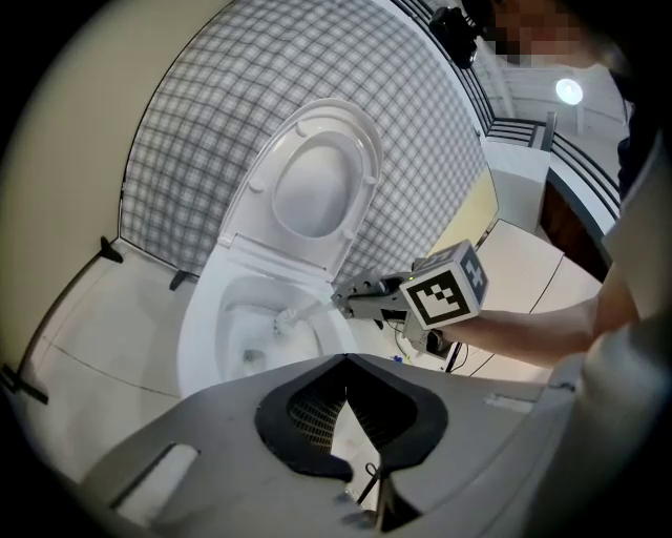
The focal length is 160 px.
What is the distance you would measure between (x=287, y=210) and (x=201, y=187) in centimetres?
44.3

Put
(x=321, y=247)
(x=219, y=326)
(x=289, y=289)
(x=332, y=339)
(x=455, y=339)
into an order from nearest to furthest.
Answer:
1. (x=455, y=339)
2. (x=219, y=326)
3. (x=332, y=339)
4. (x=289, y=289)
5. (x=321, y=247)

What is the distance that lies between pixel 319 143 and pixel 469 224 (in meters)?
1.493

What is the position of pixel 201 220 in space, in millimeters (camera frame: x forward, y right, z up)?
(549, -602, 222)

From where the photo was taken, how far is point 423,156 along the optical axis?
2.342ft

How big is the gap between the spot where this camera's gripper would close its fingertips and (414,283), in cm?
9.5

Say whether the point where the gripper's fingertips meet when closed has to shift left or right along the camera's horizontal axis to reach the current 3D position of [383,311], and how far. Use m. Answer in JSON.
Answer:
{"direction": "right", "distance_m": 0.057}

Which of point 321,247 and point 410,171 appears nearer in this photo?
point 321,247

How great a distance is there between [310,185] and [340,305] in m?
0.375

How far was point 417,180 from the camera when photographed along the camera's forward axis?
788 millimetres

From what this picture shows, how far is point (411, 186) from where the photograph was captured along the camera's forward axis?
79.7 cm

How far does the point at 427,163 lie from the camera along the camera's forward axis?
748mm

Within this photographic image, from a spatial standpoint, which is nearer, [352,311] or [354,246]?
[352,311]

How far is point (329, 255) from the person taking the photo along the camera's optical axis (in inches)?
20.66

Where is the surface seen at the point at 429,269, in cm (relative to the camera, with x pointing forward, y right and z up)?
(14.8, 9.3, 0.1)

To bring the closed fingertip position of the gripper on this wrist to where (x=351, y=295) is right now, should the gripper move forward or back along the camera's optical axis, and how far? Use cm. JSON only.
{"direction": "forward", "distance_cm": 16.5}

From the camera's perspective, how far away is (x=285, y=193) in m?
0.428

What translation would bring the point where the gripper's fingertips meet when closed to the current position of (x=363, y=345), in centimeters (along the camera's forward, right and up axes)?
(95.3, 17.1, -48.0)

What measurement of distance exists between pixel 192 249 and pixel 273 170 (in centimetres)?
59.4

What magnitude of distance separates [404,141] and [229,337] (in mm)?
1076

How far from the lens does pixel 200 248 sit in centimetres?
60.0

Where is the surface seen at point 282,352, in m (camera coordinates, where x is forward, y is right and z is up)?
(0.454, -0.176, -0.260)

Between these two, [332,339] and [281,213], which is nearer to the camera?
[332,339]

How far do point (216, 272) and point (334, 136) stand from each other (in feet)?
1.538

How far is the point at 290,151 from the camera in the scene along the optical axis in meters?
0.336

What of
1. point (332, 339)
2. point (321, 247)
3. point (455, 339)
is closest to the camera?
point (455, 339)

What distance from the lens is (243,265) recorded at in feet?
1.179
